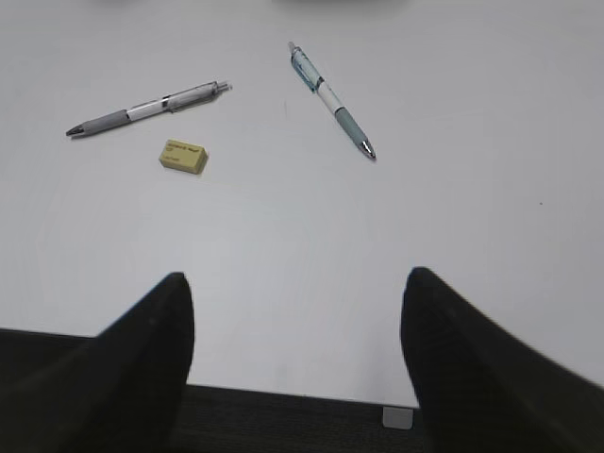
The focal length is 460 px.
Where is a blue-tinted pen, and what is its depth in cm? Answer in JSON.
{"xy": [332, 99], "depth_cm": 40.8}
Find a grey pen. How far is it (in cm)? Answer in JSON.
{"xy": [150, 107], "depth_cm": 40.8}
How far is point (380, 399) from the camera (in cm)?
30.8
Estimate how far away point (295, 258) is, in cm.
35.3
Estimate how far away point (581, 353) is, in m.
0.319
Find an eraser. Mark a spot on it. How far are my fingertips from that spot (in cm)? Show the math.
Where the fingertips would meet: at (299, 305), depth: about 12.1 cm
Eraser: at (184, 156), depth: about 38.3 cm
Ahead = object depth - fingertip depth = 38.3 - 12.1 = 26.2 cm
Right of the fingertips: about -9.7 cm
Down from the fingertips: about -6.9 cm
Total distance = sqrt(ahead^2 + right^2 + down^2) = sqrt(26.2^2 + (-9.7)^2 + (-6.9)^2) = 28.8 cm
